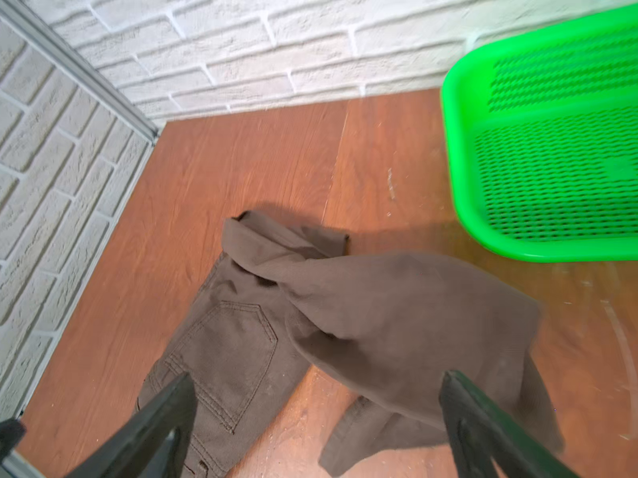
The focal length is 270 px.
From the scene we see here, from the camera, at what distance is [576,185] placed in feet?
1.06

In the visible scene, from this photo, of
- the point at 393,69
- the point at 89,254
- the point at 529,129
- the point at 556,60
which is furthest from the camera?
the point at 89,254

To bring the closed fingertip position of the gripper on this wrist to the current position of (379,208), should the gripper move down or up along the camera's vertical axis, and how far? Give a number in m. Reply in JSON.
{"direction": "up", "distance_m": 0.093}

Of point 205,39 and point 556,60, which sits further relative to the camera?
point 205,39

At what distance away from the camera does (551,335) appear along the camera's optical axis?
28.8cm

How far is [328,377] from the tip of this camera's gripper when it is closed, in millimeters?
279

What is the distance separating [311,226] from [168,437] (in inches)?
14.70

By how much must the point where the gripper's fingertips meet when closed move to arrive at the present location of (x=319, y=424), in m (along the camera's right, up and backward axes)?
(0.001, -0.163, -0.237)

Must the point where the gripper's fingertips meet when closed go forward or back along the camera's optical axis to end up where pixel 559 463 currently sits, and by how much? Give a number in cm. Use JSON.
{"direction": "back", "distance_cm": 3.5}

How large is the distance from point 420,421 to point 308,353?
135mm

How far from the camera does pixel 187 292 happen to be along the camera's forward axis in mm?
478

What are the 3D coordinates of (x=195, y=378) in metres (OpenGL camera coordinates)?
(-0.166, -0.175, -0.364)

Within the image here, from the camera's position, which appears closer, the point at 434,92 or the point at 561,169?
the point at 561,169

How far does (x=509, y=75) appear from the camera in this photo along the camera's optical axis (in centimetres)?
34.3

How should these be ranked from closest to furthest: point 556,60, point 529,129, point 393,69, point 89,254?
point 556,60 < point 529,129 < point 393,69 < point 89,254

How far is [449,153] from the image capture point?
30.2cm

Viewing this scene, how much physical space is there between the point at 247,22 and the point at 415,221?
40.9 centimetres

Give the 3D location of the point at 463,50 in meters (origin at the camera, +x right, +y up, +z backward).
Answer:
(0.222, 0.271, -0.407)

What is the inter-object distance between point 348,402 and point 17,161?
2.459ft

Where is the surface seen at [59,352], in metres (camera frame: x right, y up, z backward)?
(-0.511, -0.209, -0.531)

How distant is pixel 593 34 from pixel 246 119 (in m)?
0.57

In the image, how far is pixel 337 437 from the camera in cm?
31.8

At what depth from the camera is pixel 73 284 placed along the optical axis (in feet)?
2.12

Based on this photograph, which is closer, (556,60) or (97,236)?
(556,60)

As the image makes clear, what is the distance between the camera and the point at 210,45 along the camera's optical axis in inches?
19.47

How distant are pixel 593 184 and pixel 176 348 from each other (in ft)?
1.88

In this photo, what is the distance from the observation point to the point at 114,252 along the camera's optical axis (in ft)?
1.94
